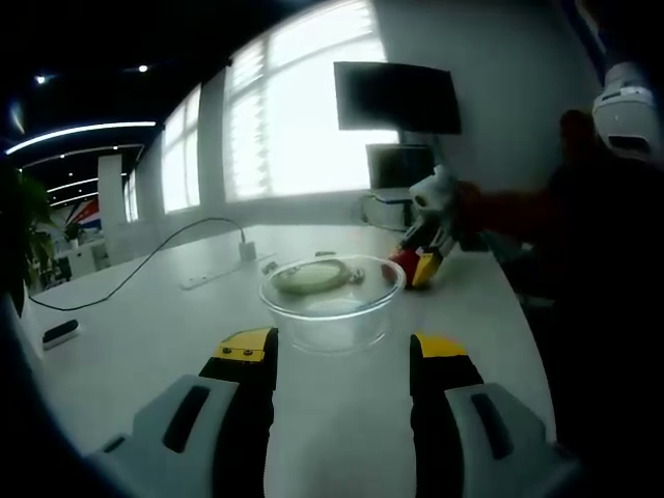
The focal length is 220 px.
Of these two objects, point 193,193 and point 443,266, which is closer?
point 443,266

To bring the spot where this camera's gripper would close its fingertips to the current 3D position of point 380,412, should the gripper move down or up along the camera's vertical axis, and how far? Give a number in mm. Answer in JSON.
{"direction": "down", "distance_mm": 80}

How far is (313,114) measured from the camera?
152.4 cm

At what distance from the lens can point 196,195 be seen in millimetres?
2508

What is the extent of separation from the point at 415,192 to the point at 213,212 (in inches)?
102.39

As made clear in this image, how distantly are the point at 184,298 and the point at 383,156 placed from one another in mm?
989

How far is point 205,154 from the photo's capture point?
2273 mm

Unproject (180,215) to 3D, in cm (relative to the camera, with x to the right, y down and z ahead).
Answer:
(-255.0, -43.1, 281.6)

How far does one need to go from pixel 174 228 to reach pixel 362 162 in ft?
11.024

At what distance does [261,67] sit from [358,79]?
1653mm

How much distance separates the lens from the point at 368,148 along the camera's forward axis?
0.985 metres

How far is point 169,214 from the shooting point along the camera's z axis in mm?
3047

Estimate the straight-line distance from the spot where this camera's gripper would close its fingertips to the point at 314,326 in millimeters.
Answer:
69

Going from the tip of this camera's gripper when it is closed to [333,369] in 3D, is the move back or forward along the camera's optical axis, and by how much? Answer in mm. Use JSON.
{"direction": "forward", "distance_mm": 59}

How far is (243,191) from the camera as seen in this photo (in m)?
2.022

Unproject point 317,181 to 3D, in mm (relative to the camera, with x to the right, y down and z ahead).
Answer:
(-164, -464, 1619)

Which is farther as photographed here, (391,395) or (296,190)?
(296,190)

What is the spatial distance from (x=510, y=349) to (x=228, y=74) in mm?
3277

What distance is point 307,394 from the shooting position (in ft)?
0.499

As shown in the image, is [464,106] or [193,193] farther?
[193,193]

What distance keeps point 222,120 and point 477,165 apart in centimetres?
260.8

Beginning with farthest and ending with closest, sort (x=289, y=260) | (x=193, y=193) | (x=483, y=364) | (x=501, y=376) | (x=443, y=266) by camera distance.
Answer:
1. (x=193, y=193)
2. (x=289, y=260)
3. (x=443, y=266)
4. (x=483, y=364)
5. (x=501, y=376)

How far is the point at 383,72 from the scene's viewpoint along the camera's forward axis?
0.826 metres

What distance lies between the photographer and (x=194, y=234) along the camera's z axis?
263.2 centimetres

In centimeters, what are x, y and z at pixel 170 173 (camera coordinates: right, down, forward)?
(-300.8, -121.9, 291.2)

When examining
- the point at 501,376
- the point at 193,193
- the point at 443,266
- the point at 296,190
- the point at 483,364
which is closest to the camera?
the point at 501,376

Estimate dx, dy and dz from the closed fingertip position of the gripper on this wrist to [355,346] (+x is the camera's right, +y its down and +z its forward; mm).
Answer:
(19, 61, 93)
